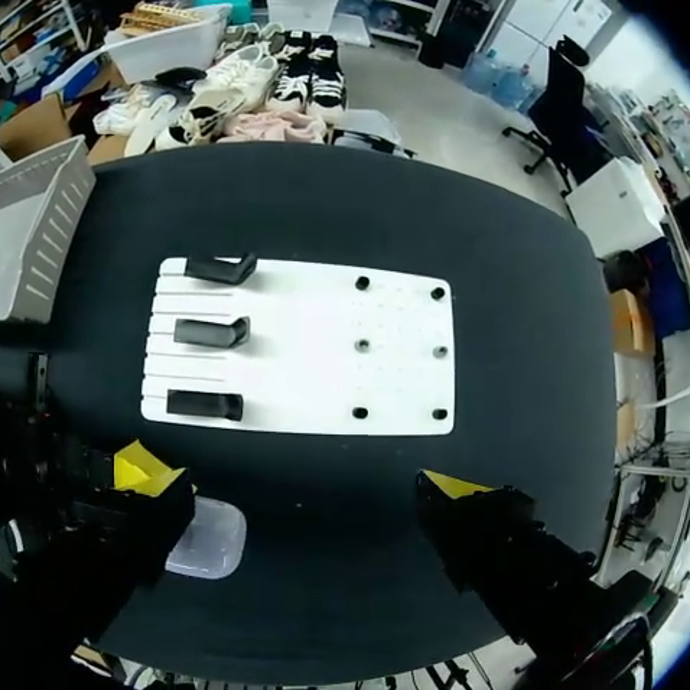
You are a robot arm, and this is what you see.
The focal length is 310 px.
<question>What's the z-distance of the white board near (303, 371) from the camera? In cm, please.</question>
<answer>26.8 centimeters from the camera.</answer>
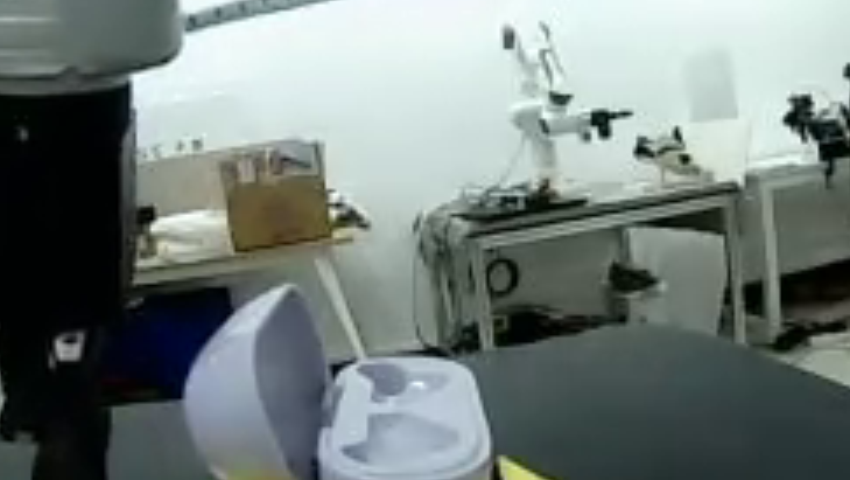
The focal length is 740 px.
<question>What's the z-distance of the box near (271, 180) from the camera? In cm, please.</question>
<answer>247.1 centimeters from the camera.</answer>
